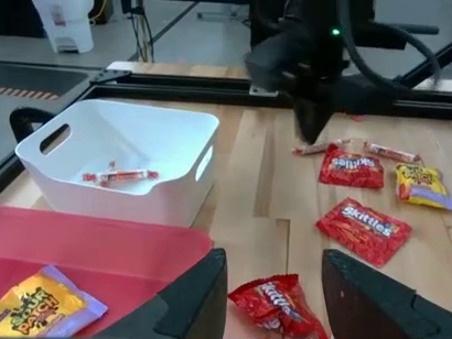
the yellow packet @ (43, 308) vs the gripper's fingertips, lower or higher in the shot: lower
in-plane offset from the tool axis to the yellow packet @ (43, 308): left 18.1 centimeters, down 13.3 centimeters
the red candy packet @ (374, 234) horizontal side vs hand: right
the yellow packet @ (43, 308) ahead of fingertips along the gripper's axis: 15.5 centimeters
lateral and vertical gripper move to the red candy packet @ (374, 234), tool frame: right 13.1 centimeters, down 11.1 centimeters
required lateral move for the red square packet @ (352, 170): right
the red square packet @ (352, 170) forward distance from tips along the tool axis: 35.7 centimeters
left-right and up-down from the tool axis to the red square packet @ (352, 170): right 13.0 centimeters, down 6.5 centimeters
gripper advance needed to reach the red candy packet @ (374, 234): 25.6 centimeters
